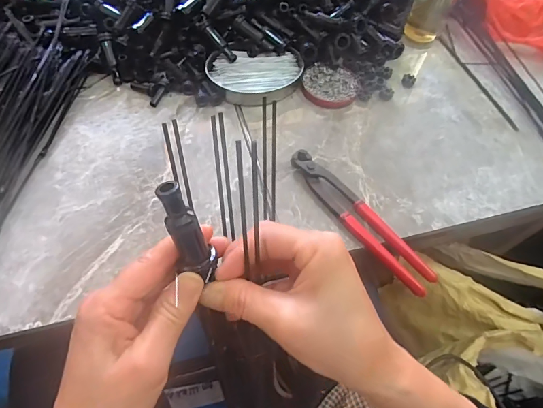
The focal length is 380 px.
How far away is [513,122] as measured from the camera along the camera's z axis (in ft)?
1.74

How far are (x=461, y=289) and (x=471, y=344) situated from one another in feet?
0.24

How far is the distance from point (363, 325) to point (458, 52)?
0.54 metres

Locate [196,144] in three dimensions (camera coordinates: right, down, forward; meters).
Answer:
(-0.094, -0.075, 0.465)

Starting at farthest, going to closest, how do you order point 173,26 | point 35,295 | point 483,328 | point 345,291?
point 483,328 → point 173,26 → point 35,295 → point 345,291

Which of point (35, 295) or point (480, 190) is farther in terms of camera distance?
point (480, 190)

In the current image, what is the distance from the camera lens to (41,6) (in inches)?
19.98

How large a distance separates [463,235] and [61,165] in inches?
20.92

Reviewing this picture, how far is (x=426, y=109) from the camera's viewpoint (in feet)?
1.75

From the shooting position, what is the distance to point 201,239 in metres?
0.23

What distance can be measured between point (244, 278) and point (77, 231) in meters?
0.23

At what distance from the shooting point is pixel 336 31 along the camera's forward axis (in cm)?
52.6

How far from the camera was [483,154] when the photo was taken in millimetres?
500

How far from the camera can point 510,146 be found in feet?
1.67

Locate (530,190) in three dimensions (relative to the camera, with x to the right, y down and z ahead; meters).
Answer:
(0.317, -0.018, 0.472)

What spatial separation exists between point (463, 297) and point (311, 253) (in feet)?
1.36

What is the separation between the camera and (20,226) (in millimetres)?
385

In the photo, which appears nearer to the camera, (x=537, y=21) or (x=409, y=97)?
(x=409, y=97)

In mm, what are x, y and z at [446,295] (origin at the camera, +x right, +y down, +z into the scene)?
(246, 128, 551)

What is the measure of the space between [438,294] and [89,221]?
18.58 inches

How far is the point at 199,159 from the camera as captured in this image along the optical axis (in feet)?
1.49

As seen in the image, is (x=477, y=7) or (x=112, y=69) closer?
(x=112, y=69)

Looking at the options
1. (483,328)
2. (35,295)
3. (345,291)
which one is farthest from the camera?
(483,328)
